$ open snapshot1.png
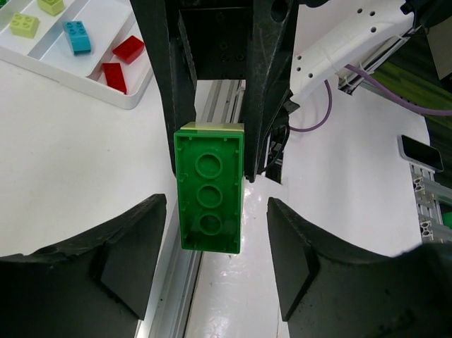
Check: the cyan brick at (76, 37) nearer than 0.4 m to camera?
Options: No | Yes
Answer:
No
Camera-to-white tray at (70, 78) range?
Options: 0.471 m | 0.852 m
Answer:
0.471 m
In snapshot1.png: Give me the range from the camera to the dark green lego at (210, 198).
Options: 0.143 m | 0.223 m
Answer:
0.143 m
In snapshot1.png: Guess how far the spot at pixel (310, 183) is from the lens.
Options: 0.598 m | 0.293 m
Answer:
0.598 m
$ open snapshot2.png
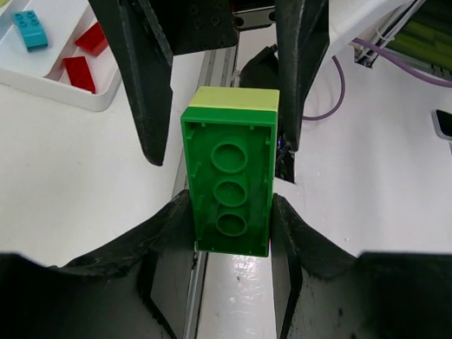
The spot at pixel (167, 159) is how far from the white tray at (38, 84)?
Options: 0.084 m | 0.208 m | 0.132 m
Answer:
0.208 m
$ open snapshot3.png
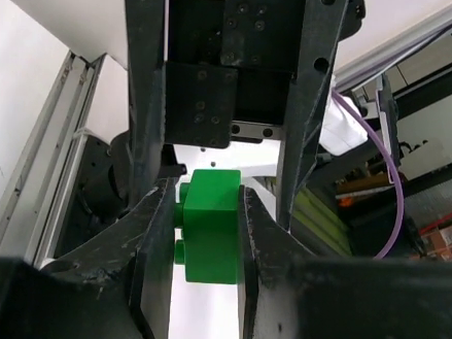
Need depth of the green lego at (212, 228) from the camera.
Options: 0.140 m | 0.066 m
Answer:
0.140 m
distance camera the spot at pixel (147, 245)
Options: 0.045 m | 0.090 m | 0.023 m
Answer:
0.090 m
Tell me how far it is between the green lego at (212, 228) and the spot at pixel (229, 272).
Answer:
0.020 m
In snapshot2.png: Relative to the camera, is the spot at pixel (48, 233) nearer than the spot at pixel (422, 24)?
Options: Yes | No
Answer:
Yes
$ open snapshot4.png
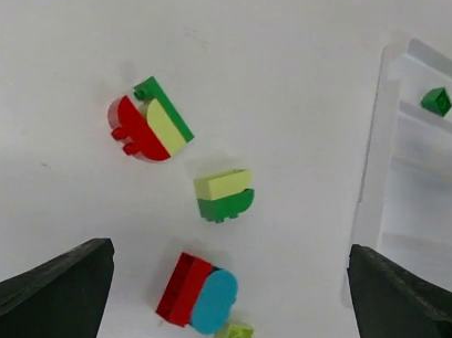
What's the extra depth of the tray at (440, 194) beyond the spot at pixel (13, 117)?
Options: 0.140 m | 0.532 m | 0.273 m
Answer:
0.273 m
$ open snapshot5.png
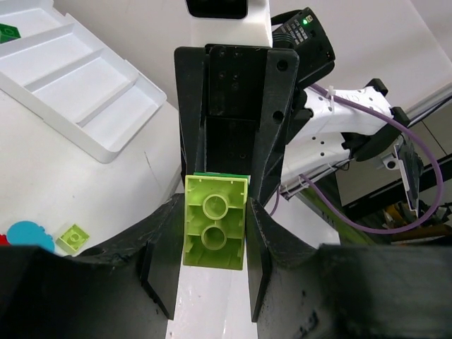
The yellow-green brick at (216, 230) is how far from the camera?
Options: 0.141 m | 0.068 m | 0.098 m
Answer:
0.141 m
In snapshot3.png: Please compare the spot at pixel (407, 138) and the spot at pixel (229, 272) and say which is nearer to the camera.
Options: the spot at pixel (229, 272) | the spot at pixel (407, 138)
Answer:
the spot at pixel (229, 272)
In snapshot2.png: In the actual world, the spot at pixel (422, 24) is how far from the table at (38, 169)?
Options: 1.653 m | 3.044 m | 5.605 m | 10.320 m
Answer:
3.044 m
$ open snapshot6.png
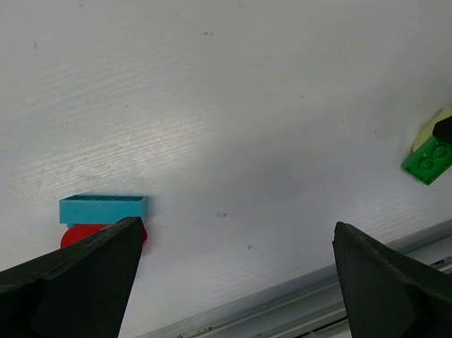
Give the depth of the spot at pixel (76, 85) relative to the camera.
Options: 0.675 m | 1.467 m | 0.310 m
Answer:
0.310 m
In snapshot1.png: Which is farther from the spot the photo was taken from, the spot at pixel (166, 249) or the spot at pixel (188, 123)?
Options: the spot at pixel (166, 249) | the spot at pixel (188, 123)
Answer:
the spot at pixel (166, 249)
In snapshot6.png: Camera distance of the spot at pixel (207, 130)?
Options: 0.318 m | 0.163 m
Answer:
0.318 m
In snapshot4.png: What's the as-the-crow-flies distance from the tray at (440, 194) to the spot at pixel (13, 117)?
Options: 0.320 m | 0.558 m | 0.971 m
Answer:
0.558 m
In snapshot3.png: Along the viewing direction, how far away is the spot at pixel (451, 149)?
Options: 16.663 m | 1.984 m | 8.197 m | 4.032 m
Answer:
4.032 m
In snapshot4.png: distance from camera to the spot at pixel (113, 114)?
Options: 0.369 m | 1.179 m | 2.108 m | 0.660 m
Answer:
0.369 m
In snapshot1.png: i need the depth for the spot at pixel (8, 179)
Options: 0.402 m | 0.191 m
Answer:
0.402 m
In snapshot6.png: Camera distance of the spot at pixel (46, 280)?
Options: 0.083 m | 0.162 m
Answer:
0.083 m
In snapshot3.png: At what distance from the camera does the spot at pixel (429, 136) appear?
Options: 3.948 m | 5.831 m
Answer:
3.948 m
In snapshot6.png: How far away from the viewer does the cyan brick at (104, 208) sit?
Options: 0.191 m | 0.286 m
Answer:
0.286 m
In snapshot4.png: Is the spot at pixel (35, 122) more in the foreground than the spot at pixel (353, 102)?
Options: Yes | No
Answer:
Yes
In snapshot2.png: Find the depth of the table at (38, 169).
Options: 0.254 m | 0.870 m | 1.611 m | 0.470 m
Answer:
0.470 m
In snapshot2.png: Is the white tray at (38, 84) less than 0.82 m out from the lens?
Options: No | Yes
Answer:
Yes
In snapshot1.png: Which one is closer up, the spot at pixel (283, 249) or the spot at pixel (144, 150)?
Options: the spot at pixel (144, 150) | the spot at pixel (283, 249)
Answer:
the spot at pixel (283, 249)
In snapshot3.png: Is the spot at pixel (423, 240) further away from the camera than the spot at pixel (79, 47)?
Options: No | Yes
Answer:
Yes
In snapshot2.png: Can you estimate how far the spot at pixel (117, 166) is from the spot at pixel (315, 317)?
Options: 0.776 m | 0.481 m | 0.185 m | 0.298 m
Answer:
0.481 m
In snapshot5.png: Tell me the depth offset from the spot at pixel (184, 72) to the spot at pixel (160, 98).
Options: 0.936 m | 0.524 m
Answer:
0.524 m
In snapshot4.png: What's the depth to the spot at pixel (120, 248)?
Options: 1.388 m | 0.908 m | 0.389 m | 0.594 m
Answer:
0.389 m
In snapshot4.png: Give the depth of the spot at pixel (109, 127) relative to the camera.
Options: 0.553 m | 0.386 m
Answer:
0.386 m
